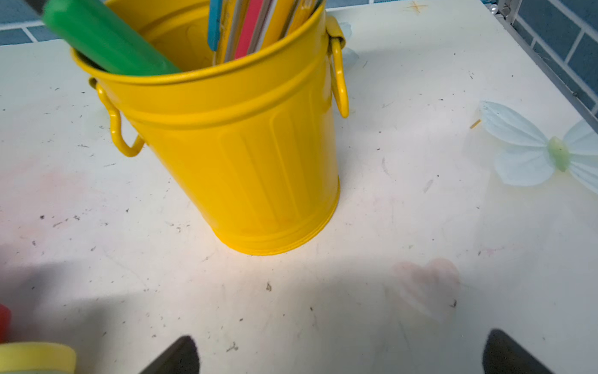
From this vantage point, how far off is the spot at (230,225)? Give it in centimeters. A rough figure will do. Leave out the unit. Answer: 16
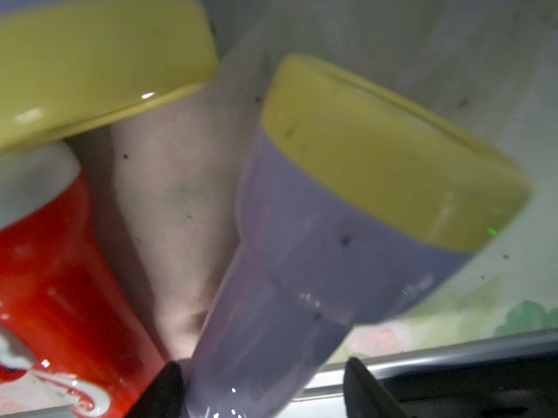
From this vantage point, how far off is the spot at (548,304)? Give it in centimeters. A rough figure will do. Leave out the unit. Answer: 10
